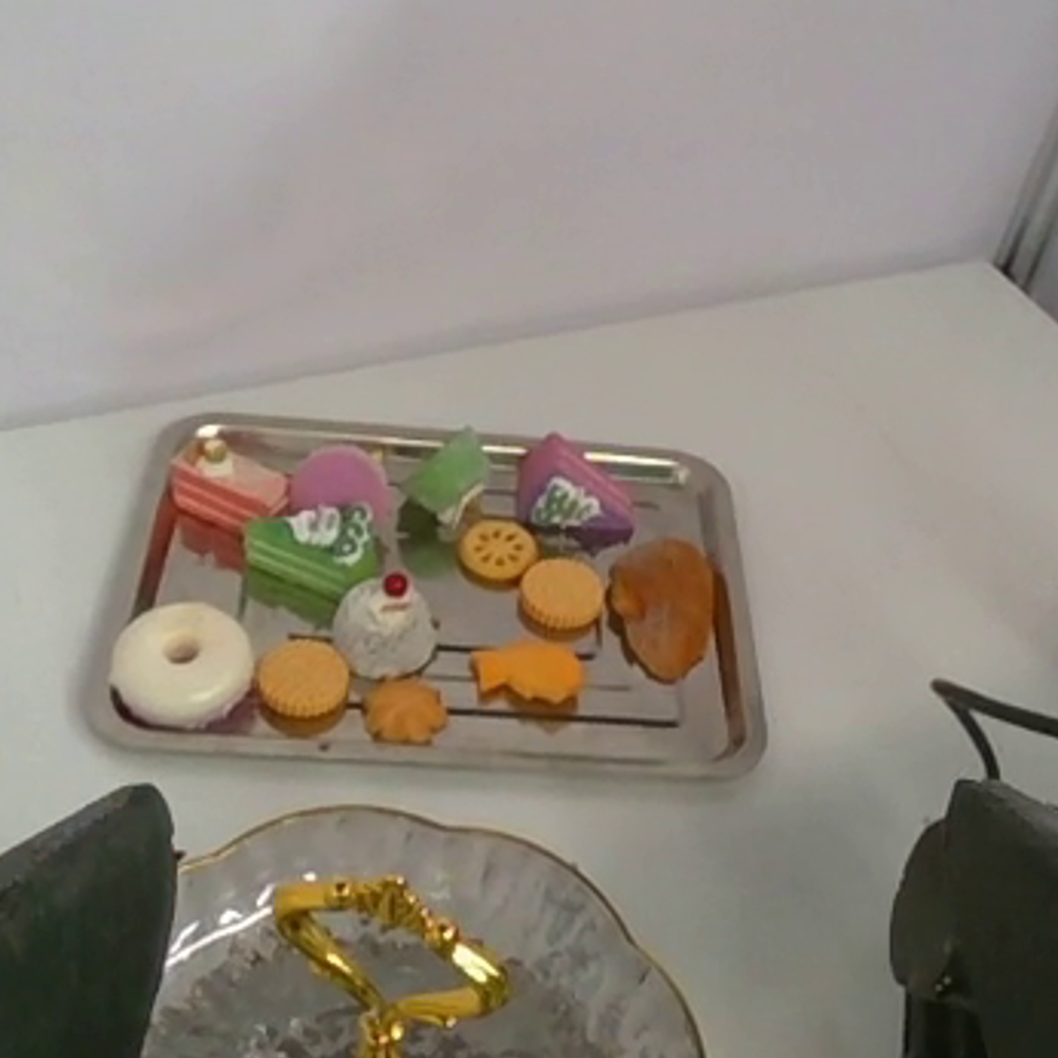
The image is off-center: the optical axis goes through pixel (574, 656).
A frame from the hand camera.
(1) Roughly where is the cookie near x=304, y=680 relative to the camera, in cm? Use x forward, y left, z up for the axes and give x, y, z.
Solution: [67.6, 13.9, -1.2]
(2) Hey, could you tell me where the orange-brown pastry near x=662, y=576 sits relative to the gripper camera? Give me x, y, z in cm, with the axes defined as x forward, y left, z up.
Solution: [74.8, -4.9, 4.6]
